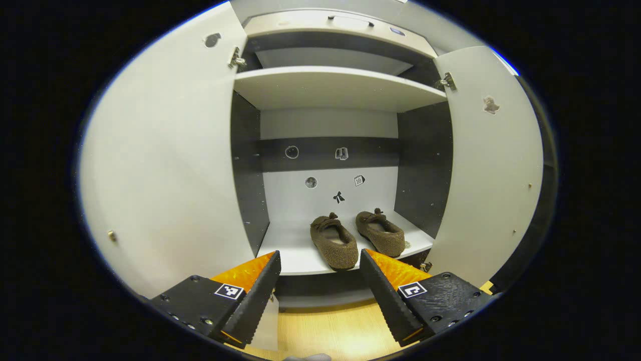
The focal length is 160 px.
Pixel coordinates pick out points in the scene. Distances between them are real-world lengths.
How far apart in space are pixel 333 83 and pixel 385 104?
213 mm

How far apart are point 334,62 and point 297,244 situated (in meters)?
0.63

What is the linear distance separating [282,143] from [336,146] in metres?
0.17

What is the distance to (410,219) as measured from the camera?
18.28 inches

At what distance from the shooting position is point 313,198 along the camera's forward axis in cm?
53.9

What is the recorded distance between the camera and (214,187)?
168 millimetres

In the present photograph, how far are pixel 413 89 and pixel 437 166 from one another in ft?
0.74

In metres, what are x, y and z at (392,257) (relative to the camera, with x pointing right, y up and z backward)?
(0.163, -0.192, -0.299)

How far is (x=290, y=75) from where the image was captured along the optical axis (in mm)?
218

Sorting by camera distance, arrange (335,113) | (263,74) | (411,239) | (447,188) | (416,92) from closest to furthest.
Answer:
(263,74) < (416,92) < (447,188) < (411,239) < (335,113)

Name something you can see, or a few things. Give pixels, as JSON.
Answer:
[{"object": "wooden floor", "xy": [330, 328]}]

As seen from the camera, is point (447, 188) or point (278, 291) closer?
point (447, 188)

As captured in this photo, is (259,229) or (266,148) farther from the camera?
(266,148)

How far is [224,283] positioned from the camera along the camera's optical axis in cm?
7.6

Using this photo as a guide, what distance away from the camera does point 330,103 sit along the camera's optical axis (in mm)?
416

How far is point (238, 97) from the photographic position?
0.25 metres

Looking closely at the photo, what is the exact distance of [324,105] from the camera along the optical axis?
0.43 meters

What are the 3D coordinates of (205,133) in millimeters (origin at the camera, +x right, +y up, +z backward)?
(-133, 64, -142)
